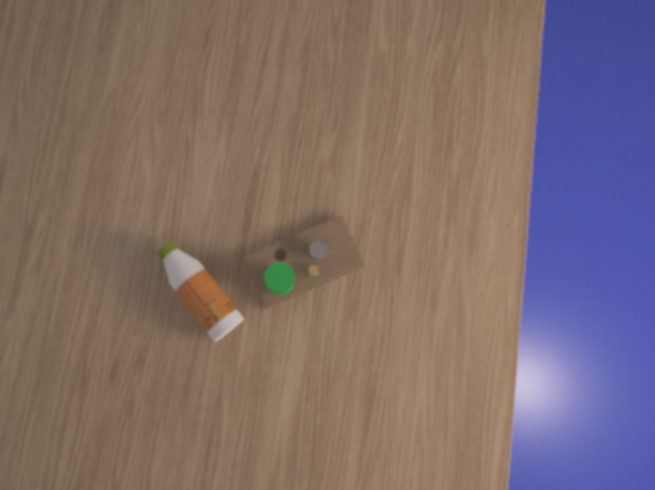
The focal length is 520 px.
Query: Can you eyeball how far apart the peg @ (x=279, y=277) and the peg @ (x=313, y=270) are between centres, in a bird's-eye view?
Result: 47 millimetres
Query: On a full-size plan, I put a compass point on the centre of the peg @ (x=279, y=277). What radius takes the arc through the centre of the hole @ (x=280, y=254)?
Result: 36 millimetres
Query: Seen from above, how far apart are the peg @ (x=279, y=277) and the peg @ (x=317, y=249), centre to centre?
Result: 65 millimetres
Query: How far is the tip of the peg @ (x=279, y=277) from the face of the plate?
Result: 51 millimetres
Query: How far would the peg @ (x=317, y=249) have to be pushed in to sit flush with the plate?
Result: 18 millimetres
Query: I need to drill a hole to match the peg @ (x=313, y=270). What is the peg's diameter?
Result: 14 millimetres
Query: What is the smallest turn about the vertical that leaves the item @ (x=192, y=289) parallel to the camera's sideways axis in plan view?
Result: 50 degrees
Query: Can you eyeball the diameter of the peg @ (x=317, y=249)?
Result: 23 millimetres
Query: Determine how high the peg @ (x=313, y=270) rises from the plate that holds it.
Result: 10 millimetres
